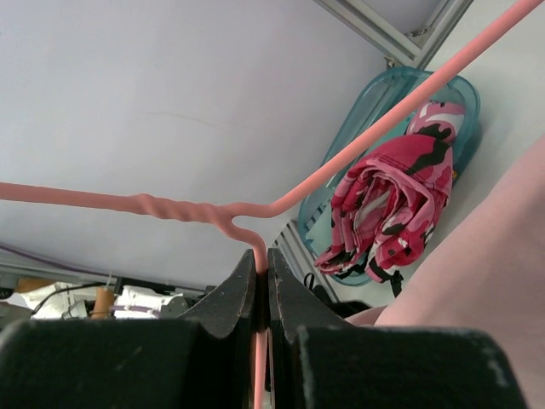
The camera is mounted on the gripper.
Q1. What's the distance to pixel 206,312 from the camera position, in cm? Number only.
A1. 7.8

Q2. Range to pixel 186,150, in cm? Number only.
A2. 65.3

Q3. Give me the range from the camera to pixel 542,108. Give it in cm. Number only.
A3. 44.4

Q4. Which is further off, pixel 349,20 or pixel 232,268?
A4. pixel 232,268

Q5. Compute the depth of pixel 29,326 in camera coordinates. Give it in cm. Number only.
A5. 3.3

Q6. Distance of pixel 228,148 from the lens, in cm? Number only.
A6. 67.8

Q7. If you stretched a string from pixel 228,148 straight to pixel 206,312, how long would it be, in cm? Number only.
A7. 62.1

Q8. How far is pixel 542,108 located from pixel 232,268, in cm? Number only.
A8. 72.4

